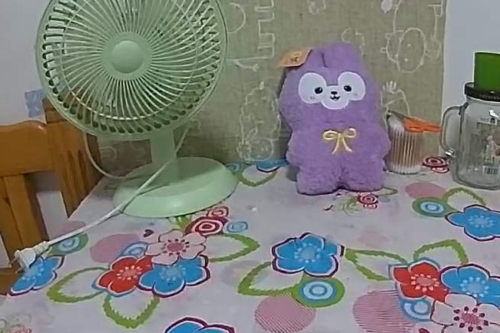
1. Explaining to a person looking back at the camera: is the purple plush toy on their right or left relative to the green desk fan?
(1) right
(2) left
2
2. Zoomed in at the bottom of this image and scrolling up, which of the purple plush toy or the green desk fan comes into view first?
(1) the purple plush toy
(2) the green desk fan
1
3. For a person standing opposite the camera and facing it, which side of the purple plush toy is the green desk fan on from their point of view, left or right?
(1) left
(2) right
2
4. Which is nearer to bumping into the bottom border of the picture: the green desk fan or the purple plush toy?
(1) the green desk fan
(2) the purple plush toy
2
